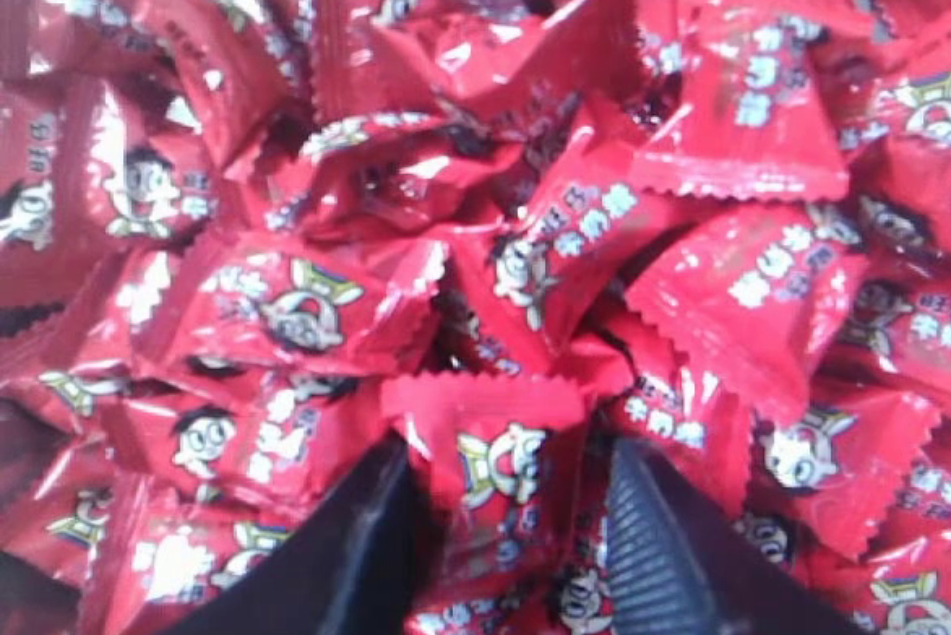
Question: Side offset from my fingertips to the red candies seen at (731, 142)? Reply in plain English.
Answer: For the fingers to line up with the red candies seen at (731, 142), the hand should shift 32 millimetres right.

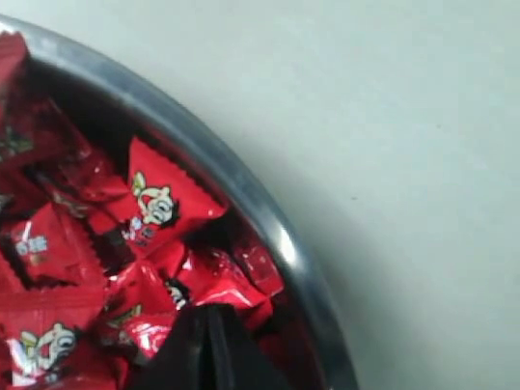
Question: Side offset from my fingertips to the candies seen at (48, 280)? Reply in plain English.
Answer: For the fingers to line up with the candies seen at (48, 280), the hand should shift 46 millimetres left.

